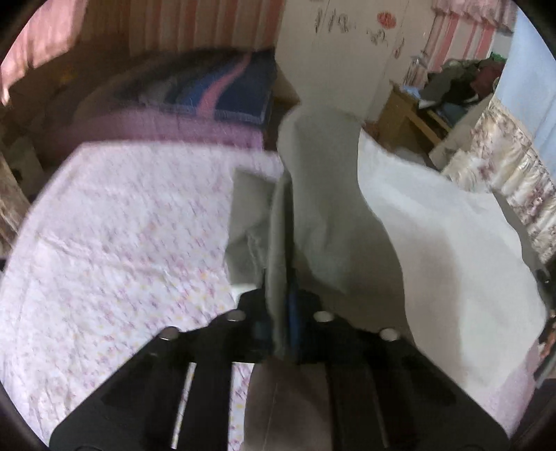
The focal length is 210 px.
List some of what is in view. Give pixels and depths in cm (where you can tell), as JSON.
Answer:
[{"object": "large white cloth garment", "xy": [434, 236]}, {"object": "pink floral-sheeted bed", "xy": [115, 243], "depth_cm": 16.3}]

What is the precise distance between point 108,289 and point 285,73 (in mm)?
2374

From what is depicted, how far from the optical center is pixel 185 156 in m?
0.250

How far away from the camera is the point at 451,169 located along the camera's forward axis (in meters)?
0.366

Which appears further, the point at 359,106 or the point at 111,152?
the point at 359,106

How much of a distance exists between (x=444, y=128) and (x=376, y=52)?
4.495 ft

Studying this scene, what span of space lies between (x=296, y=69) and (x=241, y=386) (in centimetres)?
241.4

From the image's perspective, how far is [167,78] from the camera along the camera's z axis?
38.02 inches

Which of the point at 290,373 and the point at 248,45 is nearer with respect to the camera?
the point at 290,373

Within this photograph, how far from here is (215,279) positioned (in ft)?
0.549

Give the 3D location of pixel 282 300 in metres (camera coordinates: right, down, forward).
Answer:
(0.002, 0.038, 0.099)

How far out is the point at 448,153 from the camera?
0.767 meters

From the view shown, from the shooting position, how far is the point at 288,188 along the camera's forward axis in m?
0.151

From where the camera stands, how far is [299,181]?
147mm

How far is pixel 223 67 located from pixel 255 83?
468mm

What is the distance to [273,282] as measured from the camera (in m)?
0.106

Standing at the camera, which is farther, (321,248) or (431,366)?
(321,248)

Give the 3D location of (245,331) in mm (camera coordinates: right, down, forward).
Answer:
(-13, 43, 75)
